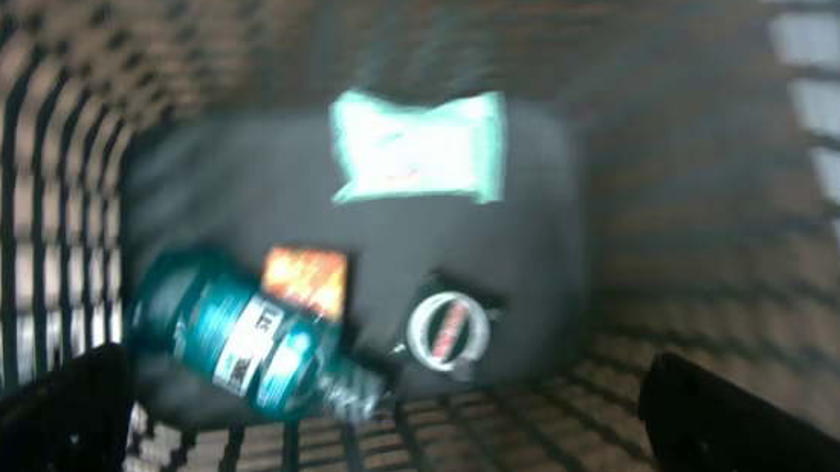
[request] From the wrist camera's view, if the gripper slides right, is it moving toward or away from the orange sachet located at (307, 281)?
[reply] Away from.
[request] If you cut the photo vertically between the mint-green packet located at (419, 147) and the teal bottle located at (235, 335), would the teal bottle located at (235, 335) be on the right-hand piece?
[reply] No.
[request] Suppose a calibration error shifted a marker from the teal bottle located at (235, 335) to the mint-green packet located at (419, 147). In which direction is the shift, right or left?
[reply] Right.
